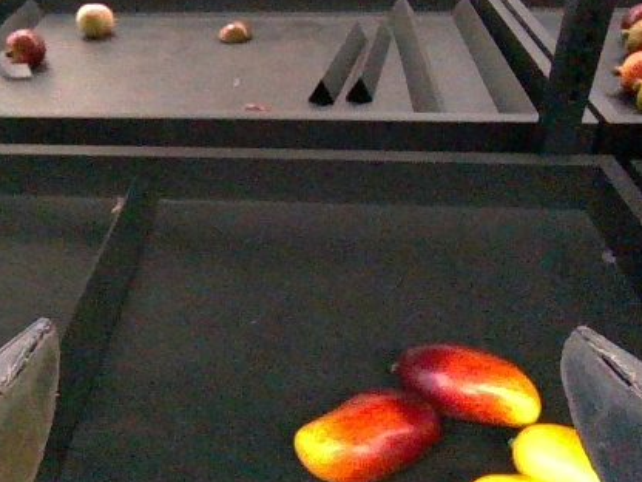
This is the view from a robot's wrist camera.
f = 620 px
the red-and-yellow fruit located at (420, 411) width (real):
6.6 centimeters
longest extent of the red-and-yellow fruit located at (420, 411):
11.3 centimeters
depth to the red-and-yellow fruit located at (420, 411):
50.9 centimeters
